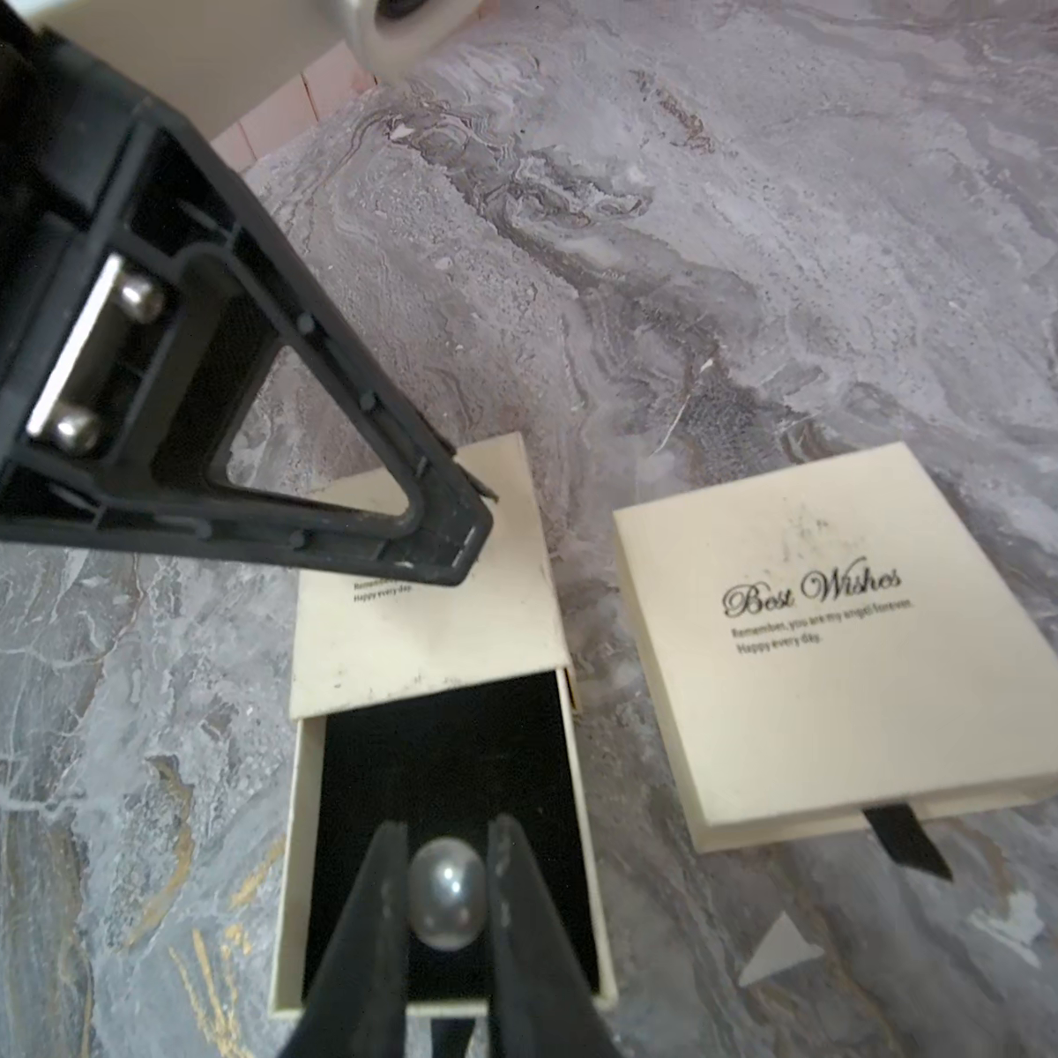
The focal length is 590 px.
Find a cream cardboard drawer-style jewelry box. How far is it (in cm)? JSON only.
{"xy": [853, 670], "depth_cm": 13.1}
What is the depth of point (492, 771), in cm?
15.4
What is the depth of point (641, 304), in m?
0.268
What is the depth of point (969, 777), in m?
0.116
